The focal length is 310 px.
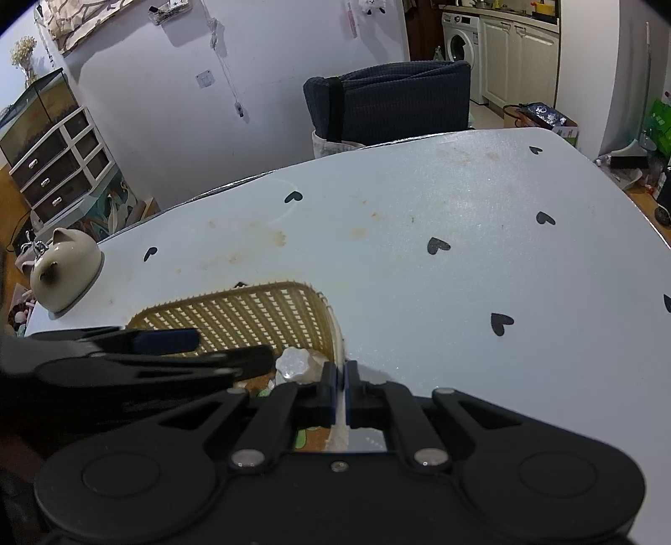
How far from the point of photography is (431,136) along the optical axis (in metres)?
0.481

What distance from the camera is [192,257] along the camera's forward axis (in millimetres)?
407

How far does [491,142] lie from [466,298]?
33.7 cm

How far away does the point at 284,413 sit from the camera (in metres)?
0.073

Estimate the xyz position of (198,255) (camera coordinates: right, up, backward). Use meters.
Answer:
(-0.202, 0.051, -0.407)

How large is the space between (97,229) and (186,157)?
41.9cm

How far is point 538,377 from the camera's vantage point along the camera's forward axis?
8.96 inches

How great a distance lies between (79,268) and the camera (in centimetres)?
40.8

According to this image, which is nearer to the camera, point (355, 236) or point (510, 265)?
point (510, 265)

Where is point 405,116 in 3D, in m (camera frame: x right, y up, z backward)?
(0.136, 0.377, -0.588)

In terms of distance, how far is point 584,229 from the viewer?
0.309 m

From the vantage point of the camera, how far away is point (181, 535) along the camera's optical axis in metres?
0.031

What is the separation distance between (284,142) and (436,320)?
38.06 inches

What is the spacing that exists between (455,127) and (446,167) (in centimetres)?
30.4

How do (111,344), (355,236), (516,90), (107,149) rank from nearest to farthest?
(111,344), (355,236), (107,149), (516,90)

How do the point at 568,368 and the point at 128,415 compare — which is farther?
the point at 568,368

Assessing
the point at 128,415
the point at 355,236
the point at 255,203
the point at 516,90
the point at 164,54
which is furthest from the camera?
the point at 516,90

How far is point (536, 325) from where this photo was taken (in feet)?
0.841

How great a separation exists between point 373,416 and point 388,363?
183mm

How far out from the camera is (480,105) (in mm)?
2042

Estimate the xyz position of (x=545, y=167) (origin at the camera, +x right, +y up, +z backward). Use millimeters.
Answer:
(321, 195, -390)

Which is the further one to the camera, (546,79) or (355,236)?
(546,79)

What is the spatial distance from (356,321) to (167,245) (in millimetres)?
342
